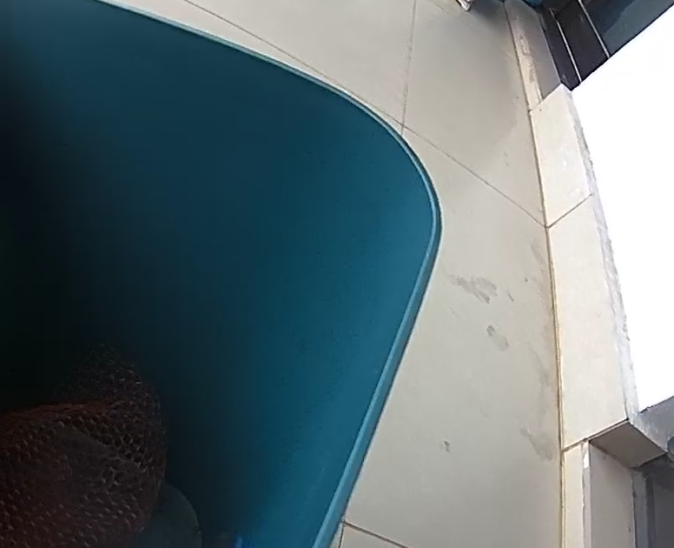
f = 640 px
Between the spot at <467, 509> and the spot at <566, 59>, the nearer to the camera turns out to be the spot at <467, 509>.
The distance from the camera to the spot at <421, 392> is 60 centimeters.
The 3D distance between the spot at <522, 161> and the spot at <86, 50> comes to 94 centimeters.
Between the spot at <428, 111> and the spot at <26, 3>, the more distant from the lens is the spot at <428, 111>.
